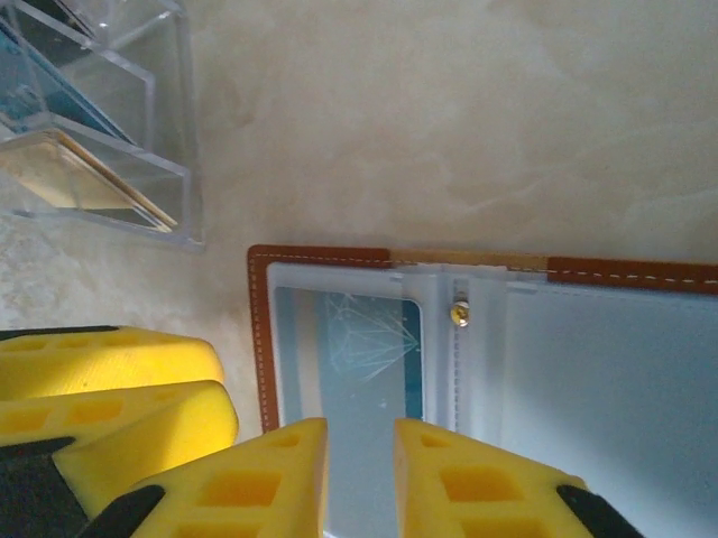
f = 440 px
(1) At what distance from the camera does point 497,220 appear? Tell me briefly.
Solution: Roughly 0.107 m from the viewpoint.
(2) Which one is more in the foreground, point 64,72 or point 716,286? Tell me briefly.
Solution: Point 716,286, by the look of it.
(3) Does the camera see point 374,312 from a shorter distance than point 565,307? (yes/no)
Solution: no
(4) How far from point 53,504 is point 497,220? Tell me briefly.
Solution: It's about 0.105 m.
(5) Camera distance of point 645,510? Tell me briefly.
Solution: Roughly 0.087 m.
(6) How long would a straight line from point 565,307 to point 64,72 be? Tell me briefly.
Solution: Best guess: 0.172 m.
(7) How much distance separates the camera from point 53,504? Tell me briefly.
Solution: 0.074 m or so.
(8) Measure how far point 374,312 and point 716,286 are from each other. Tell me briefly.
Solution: 0.076 m
